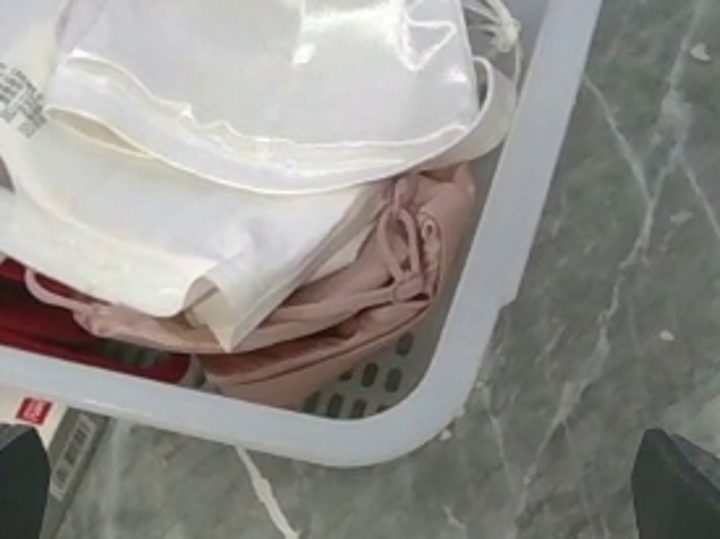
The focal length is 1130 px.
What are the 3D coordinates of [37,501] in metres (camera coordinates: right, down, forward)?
(-0.042, 0.031, 0.149)

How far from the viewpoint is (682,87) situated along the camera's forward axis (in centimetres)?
49.0

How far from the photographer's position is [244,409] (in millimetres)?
329

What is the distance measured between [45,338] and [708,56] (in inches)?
11.98

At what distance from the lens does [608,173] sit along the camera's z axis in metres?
0.474

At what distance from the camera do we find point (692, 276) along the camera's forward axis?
0.443 metres

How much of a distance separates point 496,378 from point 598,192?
9.4 cm

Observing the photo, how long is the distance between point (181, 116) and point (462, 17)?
112mm

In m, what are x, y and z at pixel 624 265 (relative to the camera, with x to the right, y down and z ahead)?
(0.106, -0.001, 0.451)

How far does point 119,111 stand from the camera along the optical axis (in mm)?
414

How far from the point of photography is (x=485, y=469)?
0.418 m

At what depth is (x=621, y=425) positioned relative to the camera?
1.370 ft

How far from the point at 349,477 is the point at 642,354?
0.122m

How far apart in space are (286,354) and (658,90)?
8.22 inches

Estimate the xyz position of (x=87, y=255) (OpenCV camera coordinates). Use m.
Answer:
(-0.093, -0.005, 0.391)

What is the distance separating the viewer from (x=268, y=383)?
404 millimetres

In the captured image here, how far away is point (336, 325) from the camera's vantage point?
40.4 cm
